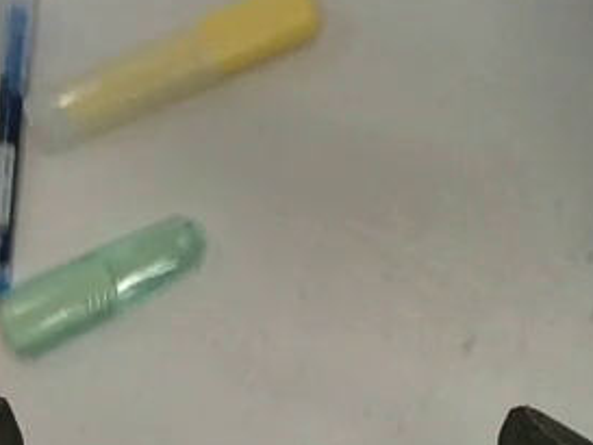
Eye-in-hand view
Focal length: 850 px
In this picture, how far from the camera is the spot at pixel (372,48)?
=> 0.336 meters
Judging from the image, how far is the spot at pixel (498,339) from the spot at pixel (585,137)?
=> 0.082 meters
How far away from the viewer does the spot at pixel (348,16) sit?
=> 0.339 meters
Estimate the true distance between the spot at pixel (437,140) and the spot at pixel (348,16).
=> 0.059 meters
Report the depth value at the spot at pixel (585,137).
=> 0.323 meters
